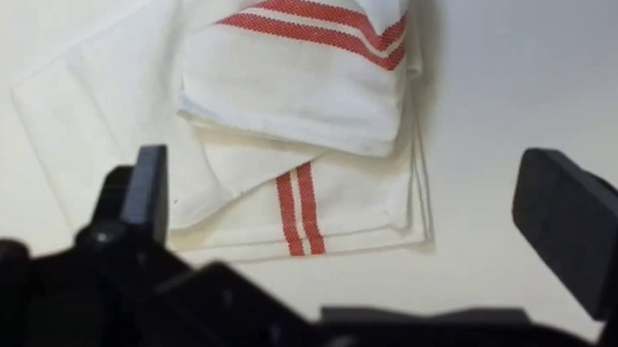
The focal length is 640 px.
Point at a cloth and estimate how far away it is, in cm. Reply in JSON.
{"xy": [101, 100], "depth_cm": 43.8}
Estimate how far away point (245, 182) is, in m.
0.427
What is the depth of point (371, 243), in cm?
42.6
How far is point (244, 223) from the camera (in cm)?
43.8
